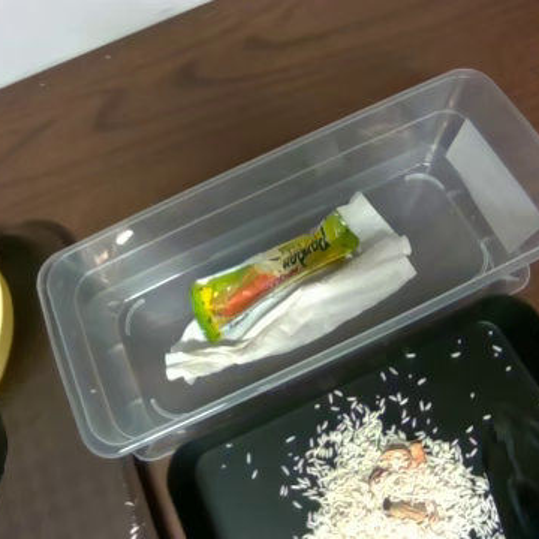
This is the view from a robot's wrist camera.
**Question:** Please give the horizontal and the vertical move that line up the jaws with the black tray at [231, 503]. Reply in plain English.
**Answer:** Move 6 millimeters left and 221 millimeters down to align with the black tray at [231, 503].

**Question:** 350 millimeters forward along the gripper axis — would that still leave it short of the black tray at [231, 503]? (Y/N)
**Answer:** N

